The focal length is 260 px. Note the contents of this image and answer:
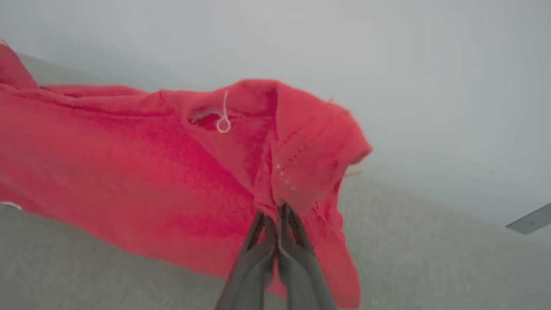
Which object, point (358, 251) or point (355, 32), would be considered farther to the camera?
point (355, 32)

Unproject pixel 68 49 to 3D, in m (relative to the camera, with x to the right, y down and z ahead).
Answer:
(-0.401, -0.205, 0.485)

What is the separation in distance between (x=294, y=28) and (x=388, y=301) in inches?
12.79

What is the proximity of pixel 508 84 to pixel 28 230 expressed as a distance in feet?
1.765

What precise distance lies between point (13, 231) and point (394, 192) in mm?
363

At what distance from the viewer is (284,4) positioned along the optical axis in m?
0.326

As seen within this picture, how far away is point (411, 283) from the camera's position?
221mm

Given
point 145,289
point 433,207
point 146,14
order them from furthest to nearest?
point 146,14 → point 433,207 → point 145,289

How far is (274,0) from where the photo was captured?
0.324 meters

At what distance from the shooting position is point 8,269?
0.188 meters

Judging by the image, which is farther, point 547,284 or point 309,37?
point 309,37

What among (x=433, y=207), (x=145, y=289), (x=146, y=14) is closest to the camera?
(x=145, y=289)

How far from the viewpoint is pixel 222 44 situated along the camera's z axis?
0.390 metres

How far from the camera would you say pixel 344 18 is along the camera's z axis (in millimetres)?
317

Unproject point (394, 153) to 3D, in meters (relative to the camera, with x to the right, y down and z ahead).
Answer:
(0.208, -0.002, 0.456)

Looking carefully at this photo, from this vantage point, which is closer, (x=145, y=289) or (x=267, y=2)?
(x=145, y=289)

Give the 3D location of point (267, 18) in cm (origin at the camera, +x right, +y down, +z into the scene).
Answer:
(-1.1, -18.0, 34.4)

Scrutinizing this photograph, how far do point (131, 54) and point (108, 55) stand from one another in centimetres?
5.6

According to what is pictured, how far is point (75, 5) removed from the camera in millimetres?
407

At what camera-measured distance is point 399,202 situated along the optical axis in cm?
27.5

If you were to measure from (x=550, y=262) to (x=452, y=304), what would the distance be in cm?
14.5

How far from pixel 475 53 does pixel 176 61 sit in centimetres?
42.7

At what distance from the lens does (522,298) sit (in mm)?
227
